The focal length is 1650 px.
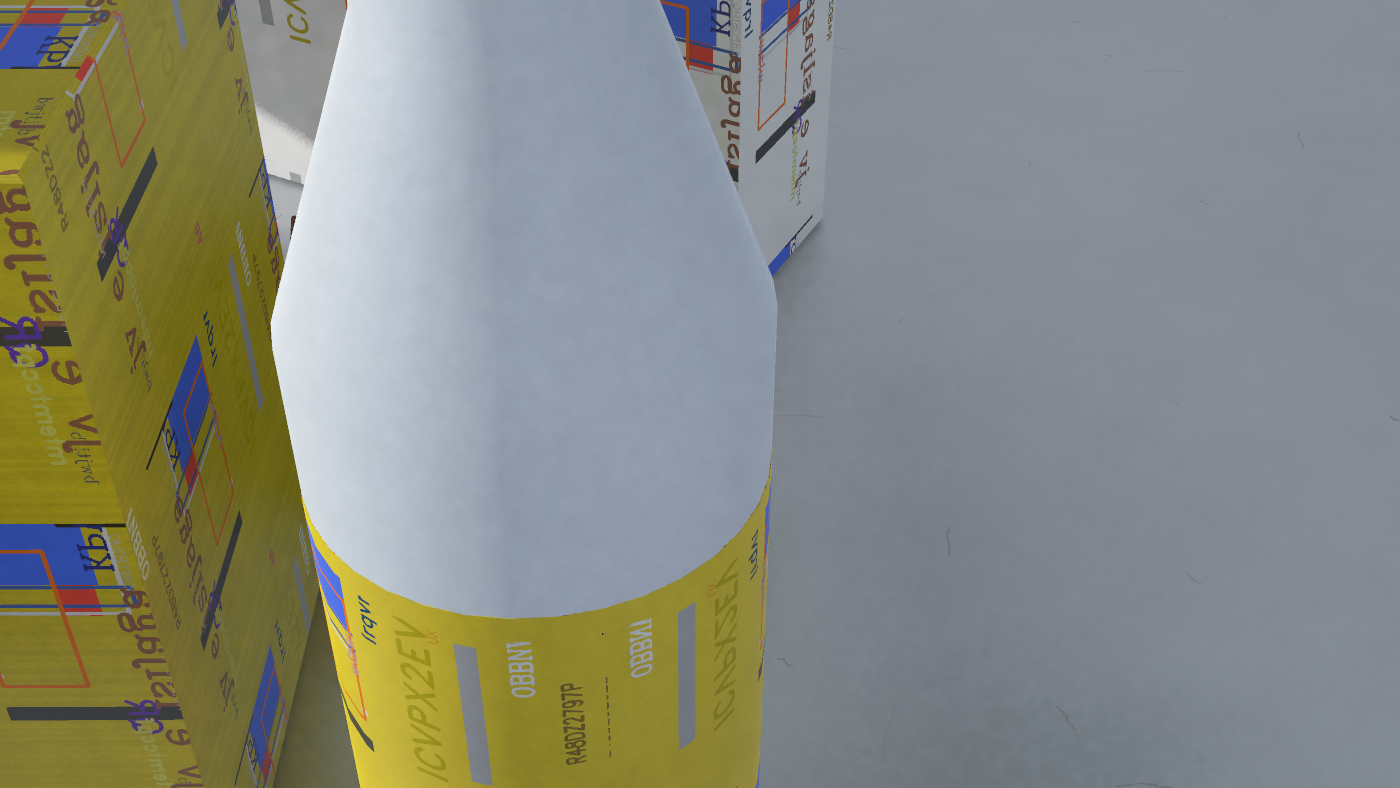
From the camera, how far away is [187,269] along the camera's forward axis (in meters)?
0.258

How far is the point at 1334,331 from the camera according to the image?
1.387ft

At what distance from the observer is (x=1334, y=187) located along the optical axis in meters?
0.476

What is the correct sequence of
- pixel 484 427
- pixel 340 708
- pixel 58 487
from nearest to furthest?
pixel 484 427 → pixel 58 487 → pixel 340 708

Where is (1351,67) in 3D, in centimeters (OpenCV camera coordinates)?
(21.0, -10.5, 53.3)

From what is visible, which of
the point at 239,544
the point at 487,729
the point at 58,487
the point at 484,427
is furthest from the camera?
the point at 239,544

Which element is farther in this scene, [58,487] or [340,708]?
[340,708]

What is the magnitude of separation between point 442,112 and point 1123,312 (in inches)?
11.77

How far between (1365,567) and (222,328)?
243 millimetres

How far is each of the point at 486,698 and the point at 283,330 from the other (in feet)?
0.164

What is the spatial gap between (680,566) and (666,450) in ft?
0.062

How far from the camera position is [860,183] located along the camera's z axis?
1.565 ft

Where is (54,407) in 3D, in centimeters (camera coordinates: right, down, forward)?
(-8.4, 0.2, 21.6)

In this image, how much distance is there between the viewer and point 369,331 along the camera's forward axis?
0.568 ft

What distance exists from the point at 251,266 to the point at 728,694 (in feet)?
0.431

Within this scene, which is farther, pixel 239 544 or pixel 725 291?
pixel 239 544

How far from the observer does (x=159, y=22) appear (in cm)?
24.4

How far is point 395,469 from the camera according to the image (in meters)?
0.178

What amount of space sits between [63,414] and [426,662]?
6.2 centimetres

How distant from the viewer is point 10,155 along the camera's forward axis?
19.7 cm

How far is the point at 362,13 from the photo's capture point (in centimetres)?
16.4

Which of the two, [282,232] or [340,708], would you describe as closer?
[340,708]

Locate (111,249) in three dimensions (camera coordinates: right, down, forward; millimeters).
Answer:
(-80, -20, 224)
